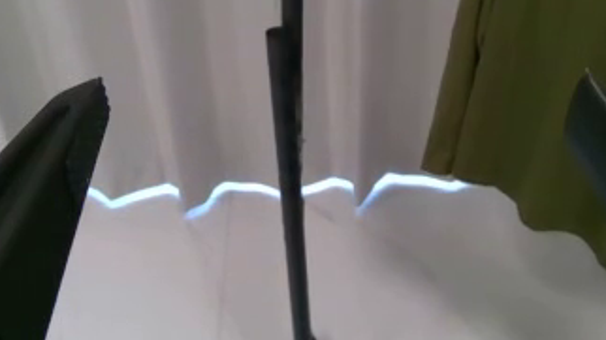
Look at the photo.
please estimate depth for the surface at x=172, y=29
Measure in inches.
It's roughly 49.8 inches from the lens.

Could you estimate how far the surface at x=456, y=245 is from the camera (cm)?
About 140.5 centimetres from the camera.

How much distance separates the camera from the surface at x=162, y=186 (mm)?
Its depth is about 1541 millimetres.

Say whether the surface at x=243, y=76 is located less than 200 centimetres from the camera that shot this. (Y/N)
Y.

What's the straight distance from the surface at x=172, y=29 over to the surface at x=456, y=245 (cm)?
Close to 78.9 centimetres.

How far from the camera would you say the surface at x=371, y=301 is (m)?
Its depth is about 1.289 metres.

